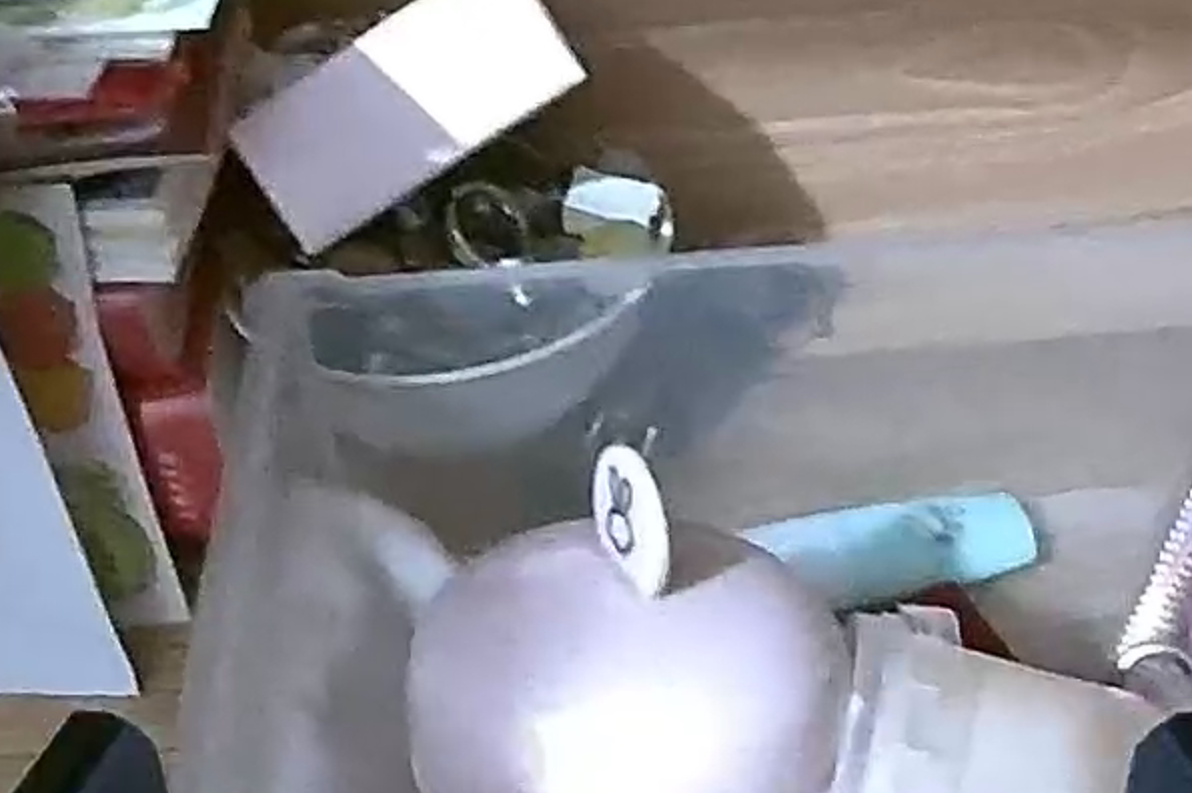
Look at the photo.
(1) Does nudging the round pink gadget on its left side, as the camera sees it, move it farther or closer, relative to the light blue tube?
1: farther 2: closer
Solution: 2
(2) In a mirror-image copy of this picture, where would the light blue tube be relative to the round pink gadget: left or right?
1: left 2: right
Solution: 1
